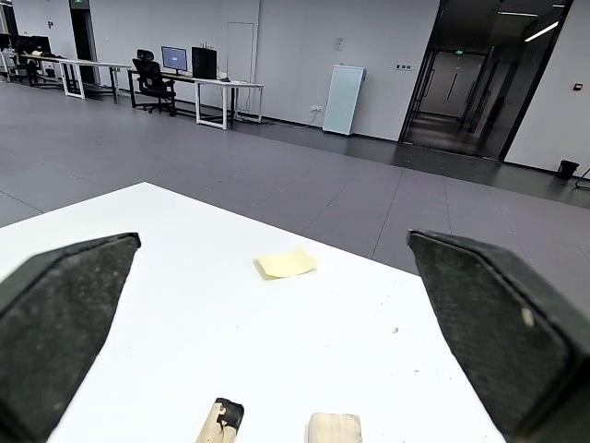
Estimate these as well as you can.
distance camera the yellow note at pixel 286,262
1: 431 millimeters
2: 1026 millimeters
3: 665 millimeters

1

the spot at 440,253 further from lens than the spot at 432,362
1: Yes
2: No

2

How far is the spot at 379,383 from where the picture was taken?
1: 139 millimeters
2: 72 millimeters
3: 520 millimeters
4: 269 millimeters

4

Which is nearer to the camera, would you say: the spot at 20,235 or the spot at 360,315?
1: the spot at 360,315
2: the spot at 20,235

1

Give me the direct distance from the yellow note at pixel 286,262 to the spot at 379,383.
1: 424 millimeters
2: 855 millimeters
3: 105 millimeters
4: 211 millimeters

4

Is the spot at 108,285 in front of the spot at 447,392, as seen from the camera?
1: No
2: Yes

2

